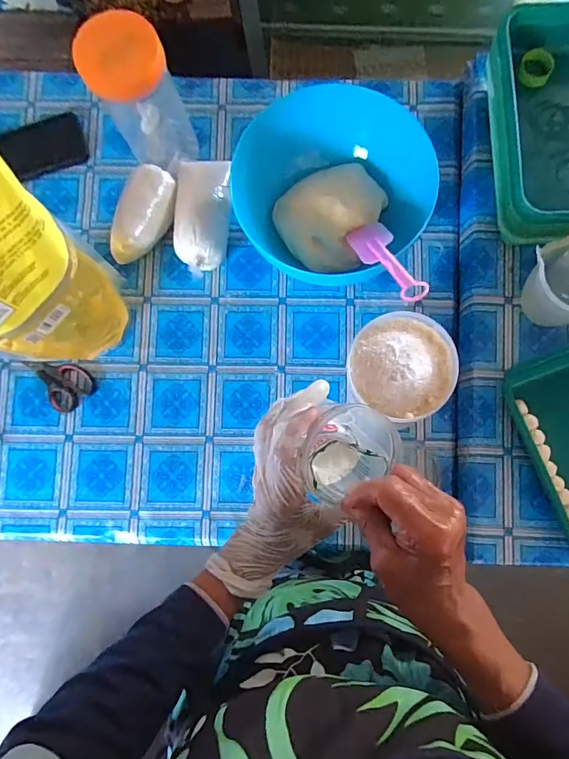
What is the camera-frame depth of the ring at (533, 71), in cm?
54.8
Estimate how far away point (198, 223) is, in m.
0.559
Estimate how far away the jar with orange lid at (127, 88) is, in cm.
55.7
